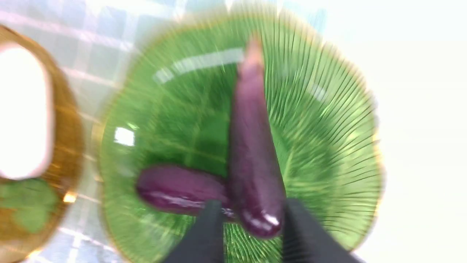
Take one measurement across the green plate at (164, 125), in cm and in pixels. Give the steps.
Actual size: about 22.4 cm
Opposite edges: (97, 141), (375, 122)
Size in the image = sqrt((375 - 97)^2 + (141 - 122)^2) = 279 px
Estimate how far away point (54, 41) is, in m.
0.326
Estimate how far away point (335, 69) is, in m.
0.250
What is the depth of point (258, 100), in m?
0.242
